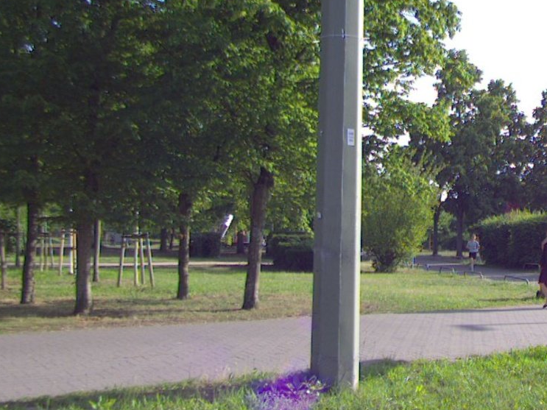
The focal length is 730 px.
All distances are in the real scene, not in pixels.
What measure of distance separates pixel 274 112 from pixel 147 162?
1.97 m

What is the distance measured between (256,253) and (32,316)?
3.75 meters

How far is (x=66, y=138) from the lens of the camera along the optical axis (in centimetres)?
1078

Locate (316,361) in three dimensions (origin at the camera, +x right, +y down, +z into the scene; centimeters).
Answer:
(41, 139, 672)

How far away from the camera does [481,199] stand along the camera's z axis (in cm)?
4672

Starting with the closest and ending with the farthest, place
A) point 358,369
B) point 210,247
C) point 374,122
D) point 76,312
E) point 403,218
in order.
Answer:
point 358,369
point 76,312
point 374,122
point 403,218
point 210,247

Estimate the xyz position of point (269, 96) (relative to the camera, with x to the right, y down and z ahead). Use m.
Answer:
(-0.02, -1.77, 12.85)

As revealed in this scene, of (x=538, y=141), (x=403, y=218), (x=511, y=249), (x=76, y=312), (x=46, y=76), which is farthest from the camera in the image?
(x=538, y=141)

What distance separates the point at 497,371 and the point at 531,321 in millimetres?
4585

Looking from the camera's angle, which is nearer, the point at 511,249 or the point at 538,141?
the point at 511,249

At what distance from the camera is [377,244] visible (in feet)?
98.7

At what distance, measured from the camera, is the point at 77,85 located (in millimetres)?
10843

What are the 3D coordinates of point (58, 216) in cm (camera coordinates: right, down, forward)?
(-320, 19, 1193)

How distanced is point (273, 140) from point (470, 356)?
504cm

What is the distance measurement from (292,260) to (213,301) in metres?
14.4

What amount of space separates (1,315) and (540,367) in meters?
7.87

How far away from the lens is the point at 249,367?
7.46 meters

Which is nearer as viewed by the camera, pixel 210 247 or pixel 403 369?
pixel 403 369

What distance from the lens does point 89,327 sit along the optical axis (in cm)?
1020

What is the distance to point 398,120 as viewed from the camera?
15003 millimetres

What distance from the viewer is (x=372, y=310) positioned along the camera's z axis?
12.7 meters

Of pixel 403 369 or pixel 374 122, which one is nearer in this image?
pixel 403 369

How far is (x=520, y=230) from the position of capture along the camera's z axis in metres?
32.9
